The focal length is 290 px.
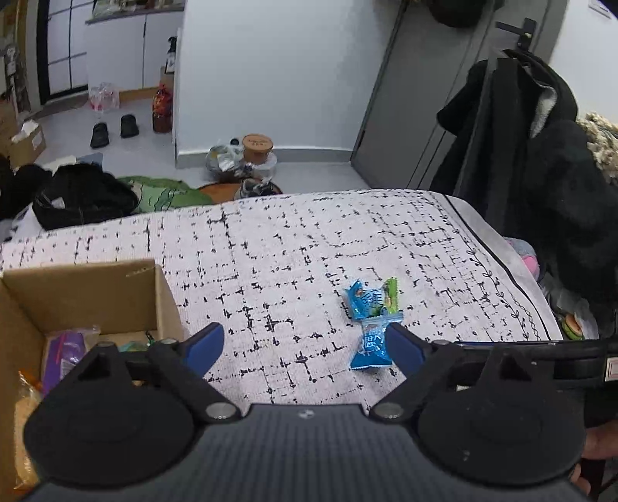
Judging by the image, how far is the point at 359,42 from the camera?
3.332 ft

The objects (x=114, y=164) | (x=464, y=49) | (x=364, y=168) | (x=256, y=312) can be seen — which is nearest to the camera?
(x=256, y=312)

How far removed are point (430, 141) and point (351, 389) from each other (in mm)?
1077

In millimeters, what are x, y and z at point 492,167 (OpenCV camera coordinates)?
(324, -157, 402)

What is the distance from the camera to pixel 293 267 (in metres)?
0.325

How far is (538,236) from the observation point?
14.75 inches

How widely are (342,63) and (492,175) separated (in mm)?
1020

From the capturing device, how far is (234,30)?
828mm

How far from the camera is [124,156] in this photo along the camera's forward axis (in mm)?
1186

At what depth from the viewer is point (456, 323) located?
0.300 metres

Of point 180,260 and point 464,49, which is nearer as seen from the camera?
point 180,260

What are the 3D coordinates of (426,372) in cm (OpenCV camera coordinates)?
(3.6, 3.4, 7.5)

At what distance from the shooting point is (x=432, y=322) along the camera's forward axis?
305mm

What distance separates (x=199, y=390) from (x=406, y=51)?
1407mm

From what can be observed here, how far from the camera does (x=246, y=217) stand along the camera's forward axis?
0.357 m

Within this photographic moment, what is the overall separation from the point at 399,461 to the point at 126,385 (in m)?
0.069

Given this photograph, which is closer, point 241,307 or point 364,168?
point 241,307

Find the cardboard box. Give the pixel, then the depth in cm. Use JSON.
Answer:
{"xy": [89, 294], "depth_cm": 18.1}
